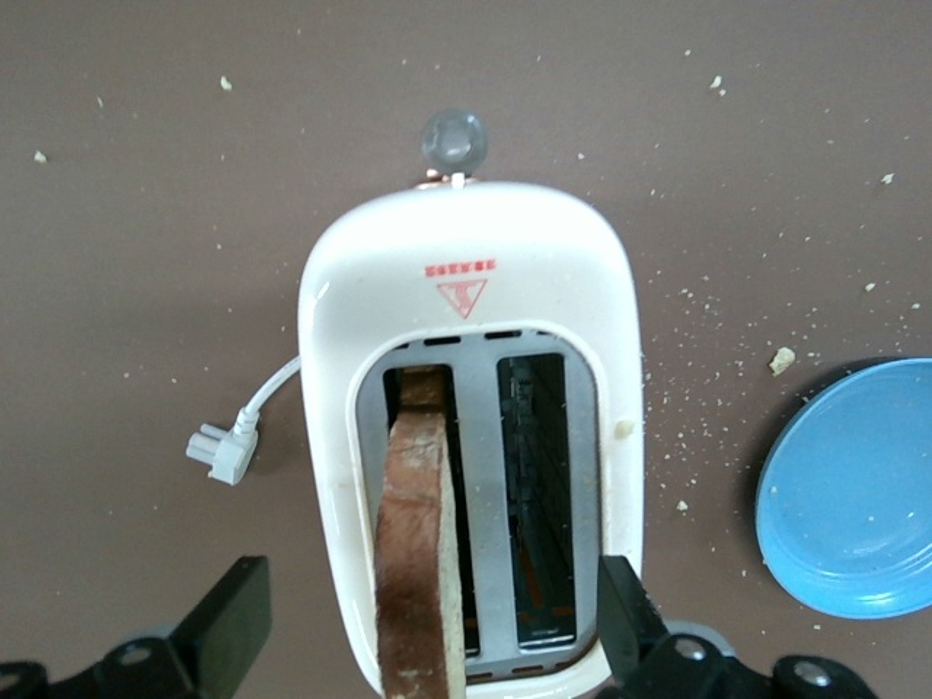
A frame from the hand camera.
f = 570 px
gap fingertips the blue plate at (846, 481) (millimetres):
370
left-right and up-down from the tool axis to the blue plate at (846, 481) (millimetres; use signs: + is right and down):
281, 49
